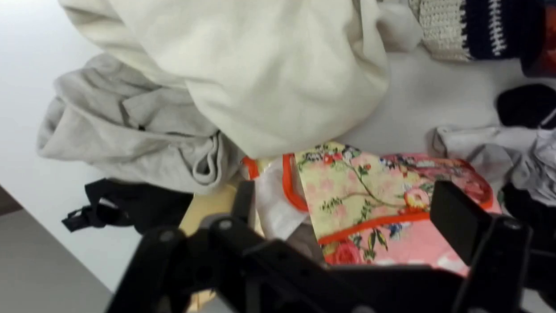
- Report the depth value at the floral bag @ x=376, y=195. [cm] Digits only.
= 40.8
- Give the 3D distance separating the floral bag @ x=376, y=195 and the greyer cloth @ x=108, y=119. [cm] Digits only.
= 37.1
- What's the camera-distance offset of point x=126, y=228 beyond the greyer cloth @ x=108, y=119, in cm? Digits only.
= 33.7
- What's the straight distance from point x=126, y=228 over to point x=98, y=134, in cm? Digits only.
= 41.2
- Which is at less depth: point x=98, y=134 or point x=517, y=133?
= point x=98, y=134
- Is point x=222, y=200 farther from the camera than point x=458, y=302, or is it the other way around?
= point x=222, y=200
